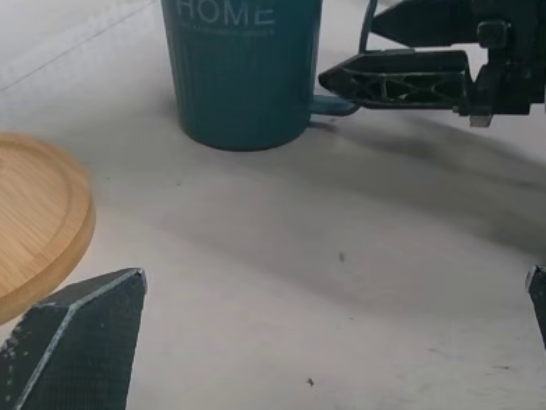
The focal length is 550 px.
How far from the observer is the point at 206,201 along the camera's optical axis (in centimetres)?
25.0

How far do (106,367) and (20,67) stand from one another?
32.4cm

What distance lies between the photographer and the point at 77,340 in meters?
0.072

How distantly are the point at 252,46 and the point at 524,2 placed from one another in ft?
0.374

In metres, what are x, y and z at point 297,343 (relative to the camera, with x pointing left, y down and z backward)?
(-0.009, 0.048, -0.188)

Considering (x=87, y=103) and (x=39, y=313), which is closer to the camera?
(x=39, y=313)

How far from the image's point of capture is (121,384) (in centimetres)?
8.6

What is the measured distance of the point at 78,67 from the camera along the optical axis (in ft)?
1.163

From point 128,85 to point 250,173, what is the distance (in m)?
0.116

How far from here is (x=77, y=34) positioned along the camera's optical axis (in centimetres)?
39.4

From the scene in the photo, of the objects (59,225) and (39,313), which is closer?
(39,313)

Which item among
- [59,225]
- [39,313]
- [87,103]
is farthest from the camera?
[87,103]

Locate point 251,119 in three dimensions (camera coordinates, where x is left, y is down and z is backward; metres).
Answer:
(0.010, -0.041, -0.272)

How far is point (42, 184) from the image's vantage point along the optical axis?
24.1 cm

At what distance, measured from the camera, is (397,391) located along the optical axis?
6.79 inches

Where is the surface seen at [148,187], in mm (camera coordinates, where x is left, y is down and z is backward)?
(57, -8, -258)

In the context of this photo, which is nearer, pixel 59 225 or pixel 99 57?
pixel 59 225

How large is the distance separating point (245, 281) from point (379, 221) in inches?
2.62

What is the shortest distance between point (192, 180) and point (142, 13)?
0.710ft

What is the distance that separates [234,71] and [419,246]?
0.380ft

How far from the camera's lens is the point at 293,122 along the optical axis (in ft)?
0.928

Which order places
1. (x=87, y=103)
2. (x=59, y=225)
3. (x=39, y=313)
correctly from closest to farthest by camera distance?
(x=39, y=313) → (x=59, y=225) → (x=87, y=103)

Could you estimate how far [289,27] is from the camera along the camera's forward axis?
0.842 ft
